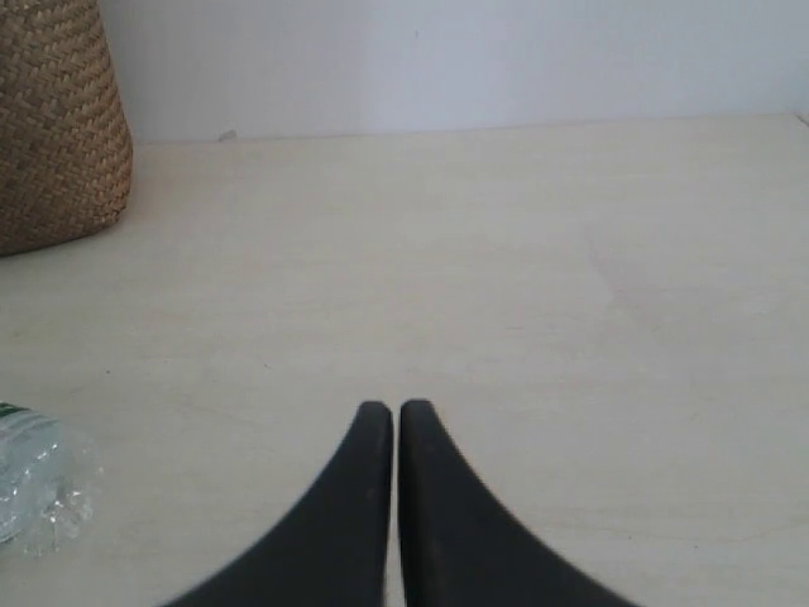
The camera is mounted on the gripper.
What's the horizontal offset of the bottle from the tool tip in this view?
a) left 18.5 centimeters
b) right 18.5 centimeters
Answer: a
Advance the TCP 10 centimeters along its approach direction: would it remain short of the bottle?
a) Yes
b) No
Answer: a
